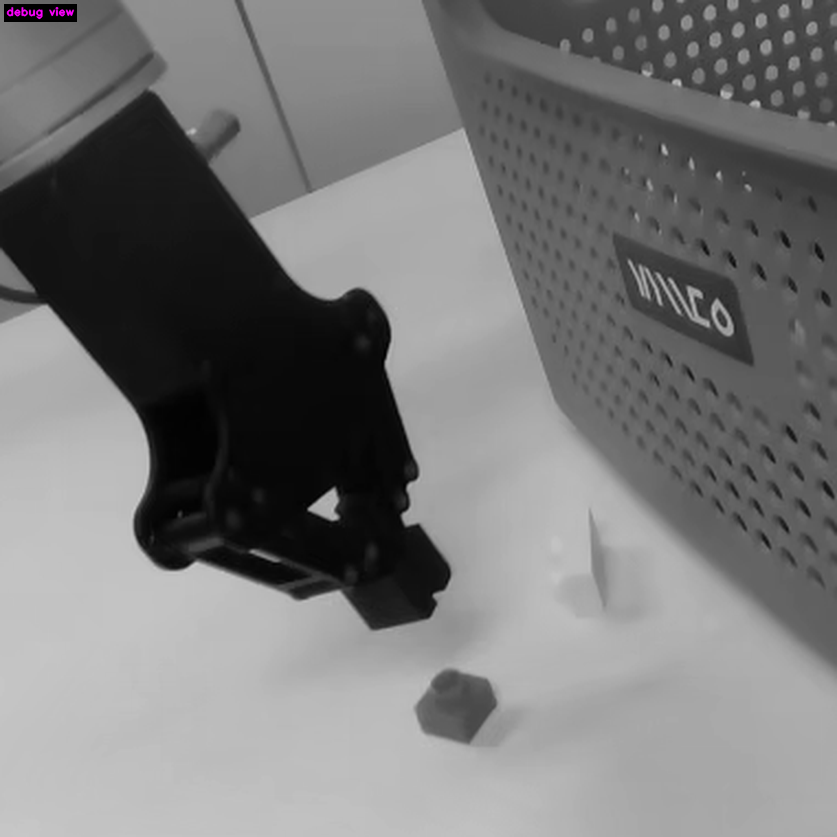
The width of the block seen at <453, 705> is 0.018 metres.
